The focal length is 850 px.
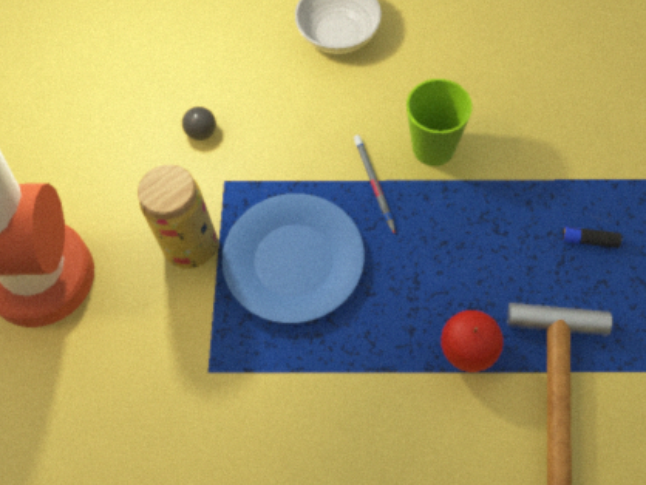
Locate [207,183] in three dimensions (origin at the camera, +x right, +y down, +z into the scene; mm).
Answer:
(-141, -73, 1051)

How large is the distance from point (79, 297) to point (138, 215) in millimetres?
124

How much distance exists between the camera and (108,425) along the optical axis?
3.041 ft

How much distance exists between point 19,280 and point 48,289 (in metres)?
0.045

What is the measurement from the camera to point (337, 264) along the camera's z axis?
98.7cm

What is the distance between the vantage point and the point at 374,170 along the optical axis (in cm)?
104.7

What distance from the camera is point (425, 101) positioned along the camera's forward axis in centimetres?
101.5

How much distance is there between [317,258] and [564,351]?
0.297m

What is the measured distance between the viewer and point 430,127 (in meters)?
1.058

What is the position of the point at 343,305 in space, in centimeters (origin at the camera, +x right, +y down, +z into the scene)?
(2.4, 7.1, 97.2)

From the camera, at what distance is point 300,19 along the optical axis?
3.677 feet

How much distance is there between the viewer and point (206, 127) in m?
1.047

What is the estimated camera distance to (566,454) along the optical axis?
34.02 inches

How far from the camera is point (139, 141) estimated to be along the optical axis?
108.1cm

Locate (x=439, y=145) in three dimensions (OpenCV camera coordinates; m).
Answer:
(0.137, -0.113, 0.989)
